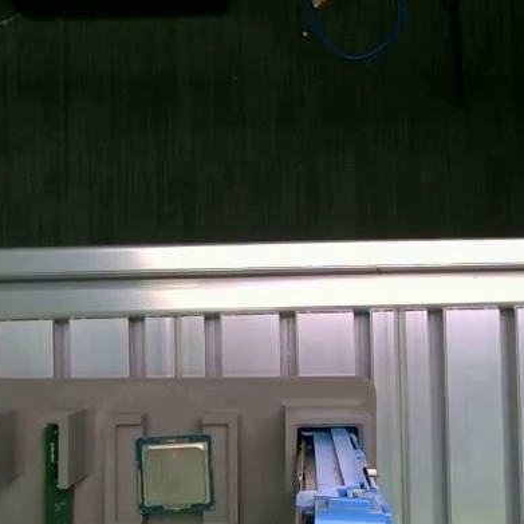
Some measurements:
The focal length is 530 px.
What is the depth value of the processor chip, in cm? 25.8 cm
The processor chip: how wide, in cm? 3.5 cm
